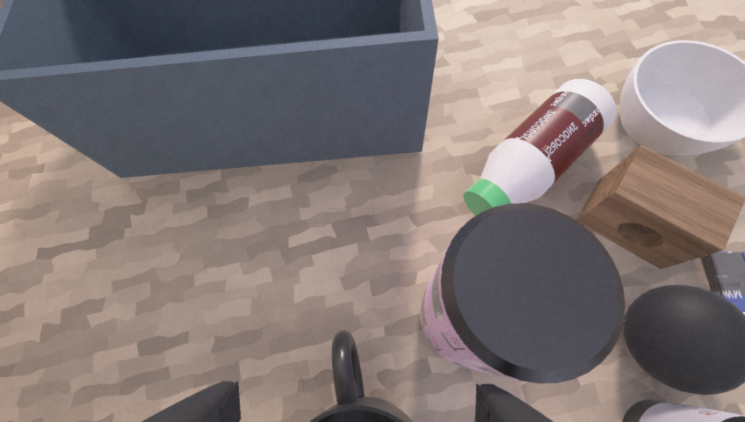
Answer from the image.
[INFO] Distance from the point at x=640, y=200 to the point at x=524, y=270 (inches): 5
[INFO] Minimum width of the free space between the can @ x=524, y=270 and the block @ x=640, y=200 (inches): 3
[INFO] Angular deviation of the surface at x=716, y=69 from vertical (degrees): 10
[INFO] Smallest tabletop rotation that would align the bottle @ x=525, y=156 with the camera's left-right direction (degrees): 43
